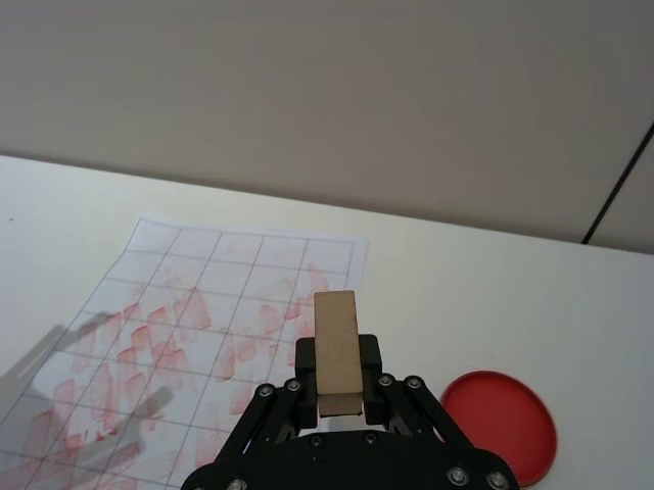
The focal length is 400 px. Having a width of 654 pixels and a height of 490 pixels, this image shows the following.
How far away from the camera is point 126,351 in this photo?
27.6 centimetres

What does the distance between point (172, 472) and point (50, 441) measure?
0.266 ft

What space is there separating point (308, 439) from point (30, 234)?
355 millimetres

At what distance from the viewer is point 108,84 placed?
1.115 ft

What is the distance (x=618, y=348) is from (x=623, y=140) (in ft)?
0.44

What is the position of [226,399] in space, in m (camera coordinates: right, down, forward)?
(-0.062, 0.096, 0.250)

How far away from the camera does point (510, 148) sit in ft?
0.93

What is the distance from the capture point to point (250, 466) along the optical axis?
104 millimetres

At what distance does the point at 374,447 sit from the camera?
0.11 m

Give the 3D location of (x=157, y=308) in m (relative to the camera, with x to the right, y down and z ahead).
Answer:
(-0.124, 0.047, 0.297)

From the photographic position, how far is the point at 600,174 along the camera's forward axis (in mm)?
279

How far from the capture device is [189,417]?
24.4cm

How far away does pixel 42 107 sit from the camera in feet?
1.24

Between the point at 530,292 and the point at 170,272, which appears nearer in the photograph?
the point at 530,292

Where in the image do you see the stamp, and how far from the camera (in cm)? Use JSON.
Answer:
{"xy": [336, 342], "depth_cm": 16.1}

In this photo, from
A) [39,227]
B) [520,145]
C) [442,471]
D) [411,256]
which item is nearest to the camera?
[442,471]

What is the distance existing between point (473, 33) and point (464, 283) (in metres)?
0.17

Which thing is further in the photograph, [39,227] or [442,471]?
[39,227]
